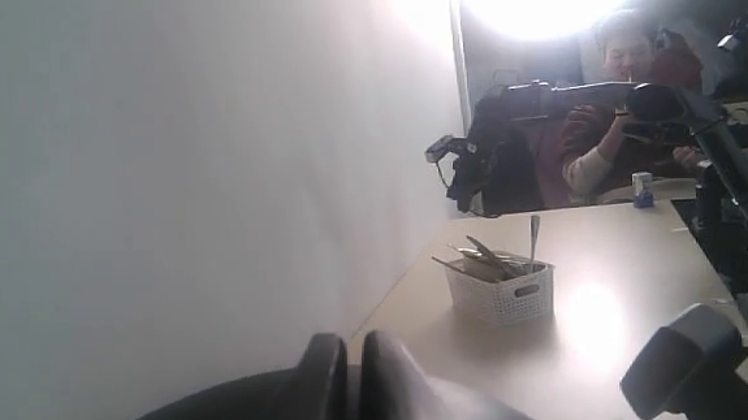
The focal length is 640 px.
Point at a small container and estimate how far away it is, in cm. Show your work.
Position in the image: (643, 181)
Edges: (642, 172), (644, 207)
Size in the image = √((644 − 642)² + (207 − 172)²) = 35 px
True size ≈ 8.6 cm
Depth = focal length × true size ÷ size in the image = 640 × 8.6 ÷ 35 = 157.3 cm
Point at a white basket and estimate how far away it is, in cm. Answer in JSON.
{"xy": [515, 299], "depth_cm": 102.5}
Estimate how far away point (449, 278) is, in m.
1.197
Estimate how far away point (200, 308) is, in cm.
72.8
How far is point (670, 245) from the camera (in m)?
1.248
